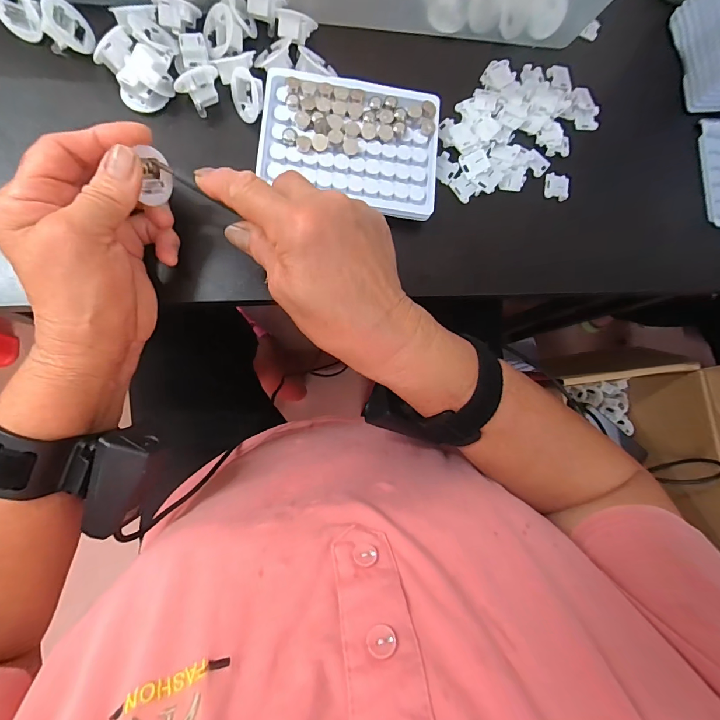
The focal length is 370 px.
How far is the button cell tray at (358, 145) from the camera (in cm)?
28.1
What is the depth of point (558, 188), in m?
0.306
